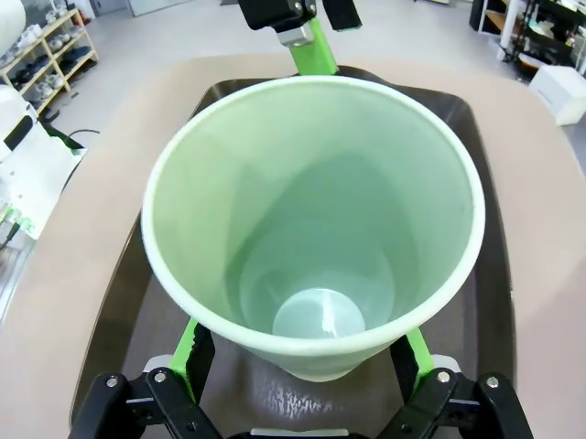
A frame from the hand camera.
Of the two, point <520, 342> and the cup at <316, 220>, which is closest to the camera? cup at <316, 220>
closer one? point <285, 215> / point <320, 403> point <285, 215>
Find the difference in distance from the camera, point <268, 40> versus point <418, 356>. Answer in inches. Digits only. 82.5
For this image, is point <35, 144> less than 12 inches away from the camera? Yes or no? no
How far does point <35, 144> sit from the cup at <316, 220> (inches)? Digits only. 19.2
